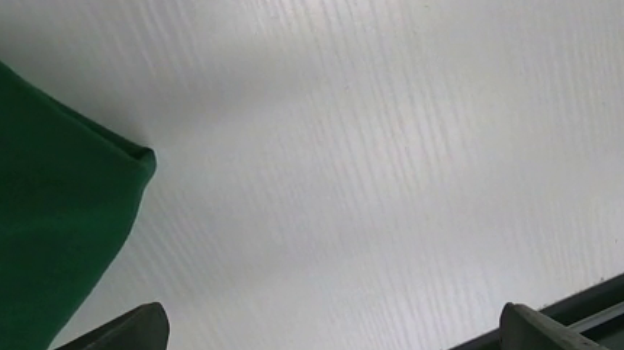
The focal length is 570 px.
Moving straight along its axis, the tool tip reaches the level of the green cloth seen at (6, 198) after 6.1 cm.
Compared with the jaws, the green cloth seen at (6, 198) is off to the left.
